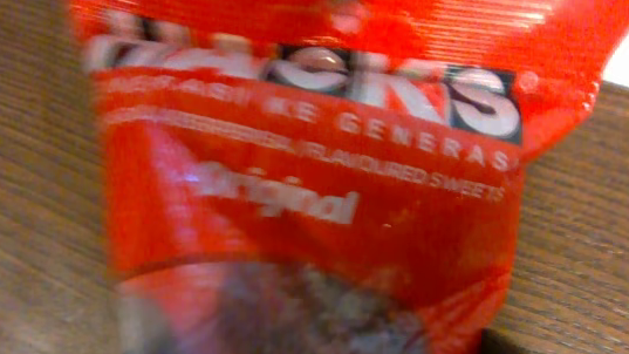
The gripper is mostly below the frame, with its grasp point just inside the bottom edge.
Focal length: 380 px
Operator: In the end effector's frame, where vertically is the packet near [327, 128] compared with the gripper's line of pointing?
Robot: Up 5.0 centimeters.
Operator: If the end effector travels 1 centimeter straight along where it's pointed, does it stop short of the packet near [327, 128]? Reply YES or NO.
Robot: YES.
